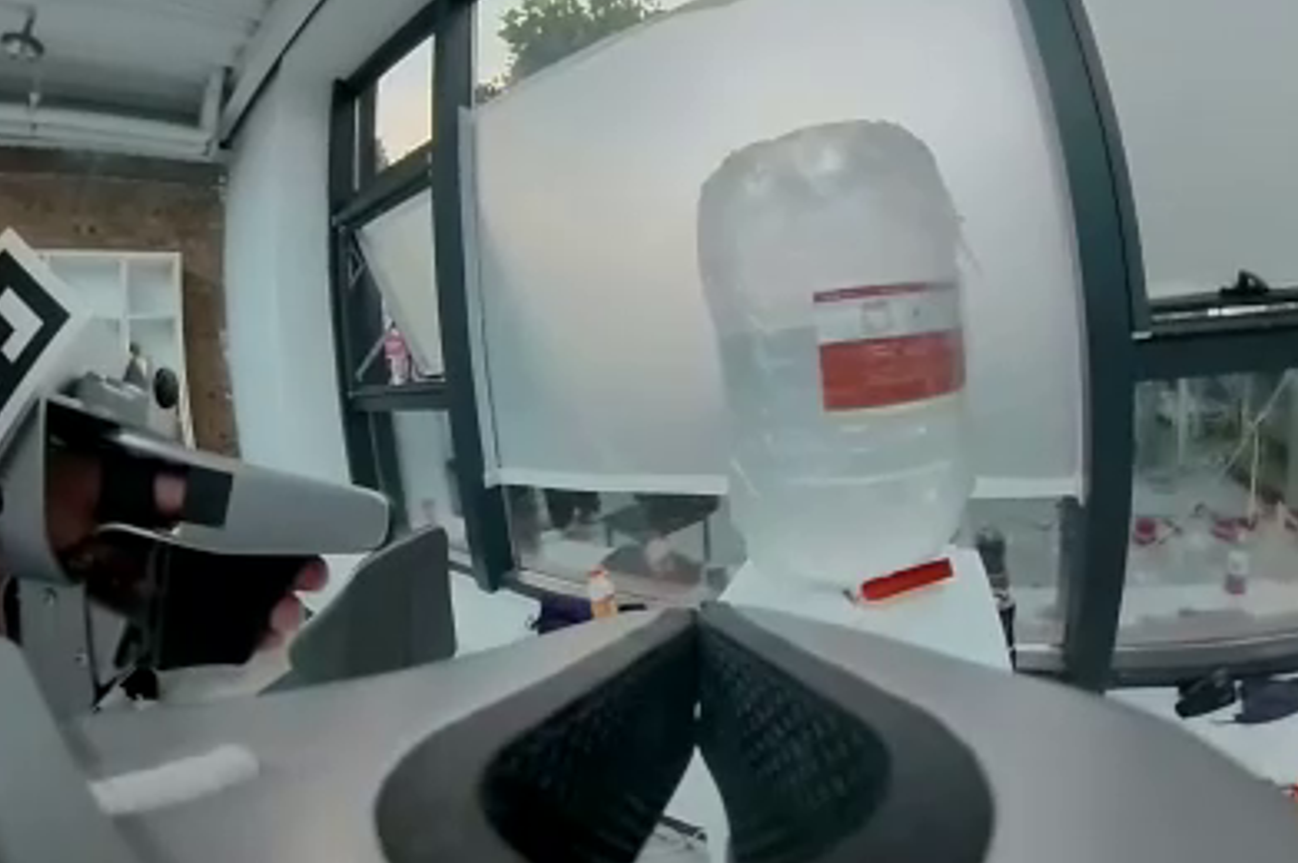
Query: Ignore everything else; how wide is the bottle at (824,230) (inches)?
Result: About 8.5 in
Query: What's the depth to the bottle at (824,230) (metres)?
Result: About 0.392 m
